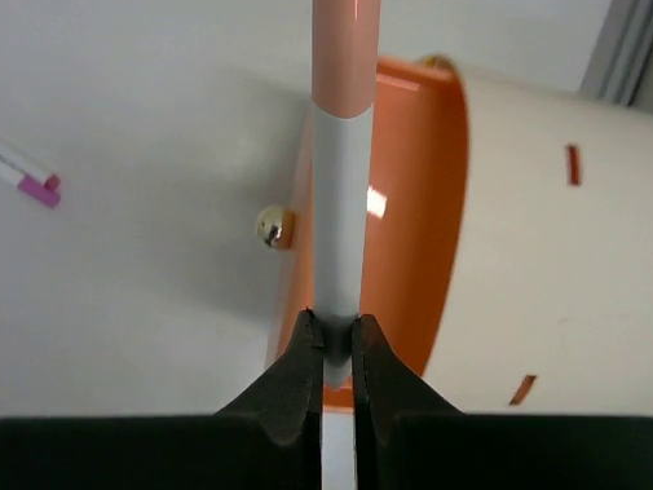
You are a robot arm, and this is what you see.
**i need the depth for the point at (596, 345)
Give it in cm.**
24.5 centimetres

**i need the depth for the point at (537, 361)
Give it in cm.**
24.3 centimetres

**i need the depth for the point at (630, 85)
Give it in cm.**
51.9 centimetres

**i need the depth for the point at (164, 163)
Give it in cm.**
44.3 centimetres

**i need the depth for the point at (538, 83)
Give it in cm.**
48.2 centimetres

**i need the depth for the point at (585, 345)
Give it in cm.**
24.4 centimetres

